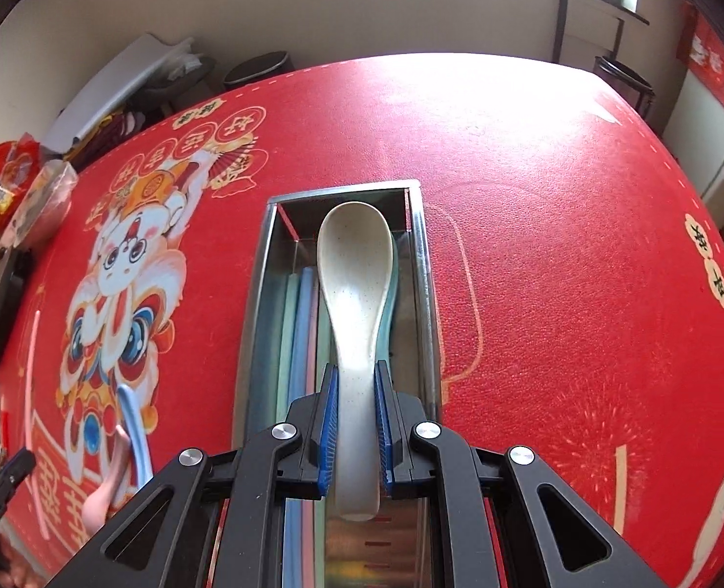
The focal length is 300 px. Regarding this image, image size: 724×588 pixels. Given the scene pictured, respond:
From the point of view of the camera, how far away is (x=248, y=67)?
773 millimetres

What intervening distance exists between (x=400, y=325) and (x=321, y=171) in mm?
154

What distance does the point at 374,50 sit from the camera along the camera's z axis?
0.854 meters

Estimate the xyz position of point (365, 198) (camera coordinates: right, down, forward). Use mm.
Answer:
(2, -58, 178)

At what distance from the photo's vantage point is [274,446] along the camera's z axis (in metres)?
0.069

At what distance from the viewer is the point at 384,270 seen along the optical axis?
0.135m

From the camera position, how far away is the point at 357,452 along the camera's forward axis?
0.101m

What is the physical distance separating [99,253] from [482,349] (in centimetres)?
41.4

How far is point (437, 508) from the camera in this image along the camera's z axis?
5.5 centimetres

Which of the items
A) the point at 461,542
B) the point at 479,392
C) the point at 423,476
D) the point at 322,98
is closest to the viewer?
the point at 461,542

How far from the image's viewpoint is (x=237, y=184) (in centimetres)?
25.8

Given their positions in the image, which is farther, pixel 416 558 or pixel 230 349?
pixel 230 349

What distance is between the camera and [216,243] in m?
0.229

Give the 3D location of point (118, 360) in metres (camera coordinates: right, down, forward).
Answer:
(-0.212, 0.057, 0.196)

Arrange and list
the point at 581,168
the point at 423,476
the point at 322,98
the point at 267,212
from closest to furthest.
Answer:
1. the point at 423,476
2. the point at 267,212
3. the point at 581,168
4. the point at 322,98

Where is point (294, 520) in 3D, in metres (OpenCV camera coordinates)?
(-0.036, 0.123, 0.127)

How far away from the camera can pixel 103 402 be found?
18.0cm

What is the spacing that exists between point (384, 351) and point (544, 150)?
25.2 cm

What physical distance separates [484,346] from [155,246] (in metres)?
0.296

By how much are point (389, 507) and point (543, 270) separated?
0.175m

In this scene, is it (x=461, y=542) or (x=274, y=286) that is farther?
(x=274, y=286)

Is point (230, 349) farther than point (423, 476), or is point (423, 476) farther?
point (230, 349)

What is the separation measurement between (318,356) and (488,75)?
1.329ft
